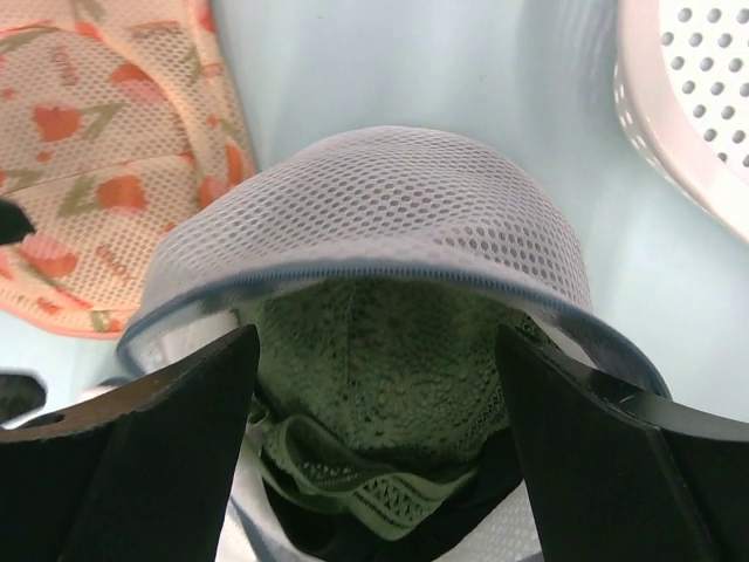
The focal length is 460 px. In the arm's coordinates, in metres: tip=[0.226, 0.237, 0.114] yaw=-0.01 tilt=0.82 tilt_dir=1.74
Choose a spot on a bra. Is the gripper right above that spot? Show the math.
Bra: at (386, 364)
Where the gripper would land: (412, 300)
Error right in the picture ≈ 0.001 m
Error up in the picture ≈ -0.012 m
Picture right, in the arm's axes = (cos(yaw), sin(yaw)) = (cos(-0.01), sin(-0.01)) = (1.000, -0.010)
Picture up, in the arm's axes = (-sin(yaw), cos(yaw)) = (0.010, 1.000)
Move = error right × picture right + error up × picture up = 0.001 × (1.000, -0.010) + (-0.012) × (0.010, 1.000) = (0.001, -0.012) m
Goal = tip + move = (0.226, 0.237) + (0.001, -0.012) = (0.227, 0.225) m
Distance to move = √(0.001² + (-0.012)²) = 0.012 m
Lined up (within 0.02 m)? 0.012 < 0.02, so yes
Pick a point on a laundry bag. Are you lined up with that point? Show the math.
Laundry bag: at (375, 199)
Where the gripper would land: (412, 300)
Error right in the picture ≈ 0.004 m
Error up in the picture ≈ 0.042 m
Picture right, in the arm's axes = (cos(yaw), sin(yaw)) = (cos(-0.01), sin(-0.01)) = (1.000, -0.010)
Picture up, in the arm's axes = (-sin(yaw), cos(yaw)) = (0.010, 1.000)
Move = error right × picture right + error up × picture up = 0.004 × (1.000, -0.010) + 0.042 × (0.010, 1.000) = (0.004, 0.042) m
Goal = tip + move = (0.226, 0.237) + (0.004, 0.042) = (0.230, 0.279) m
Distance to move = √(0.004² + 0.042²) = 0.042 m
Lined up (within 0.02 m)? 0.042 ≥ 0.02, so no
